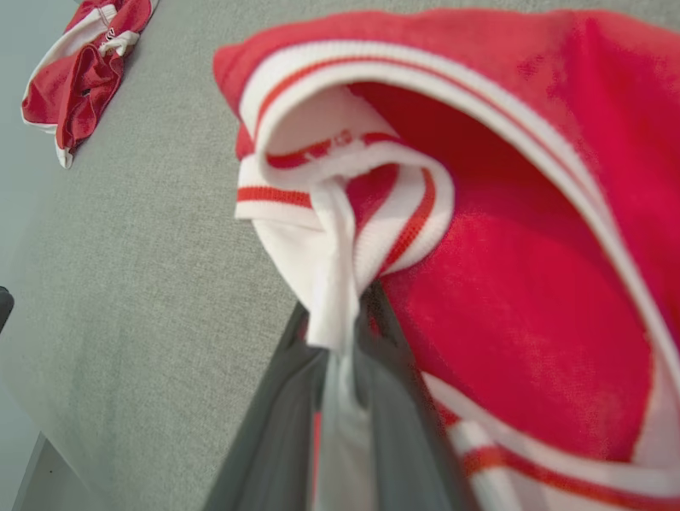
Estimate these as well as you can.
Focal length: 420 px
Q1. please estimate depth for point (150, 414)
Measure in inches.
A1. 8 inches

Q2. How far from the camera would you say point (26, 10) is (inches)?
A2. 30 inches

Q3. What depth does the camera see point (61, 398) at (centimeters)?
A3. 26 centimeters

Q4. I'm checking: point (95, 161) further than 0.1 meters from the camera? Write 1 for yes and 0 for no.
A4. 1

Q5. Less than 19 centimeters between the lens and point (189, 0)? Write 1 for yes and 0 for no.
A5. 0

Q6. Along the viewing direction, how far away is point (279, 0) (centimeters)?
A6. 25 centimeters

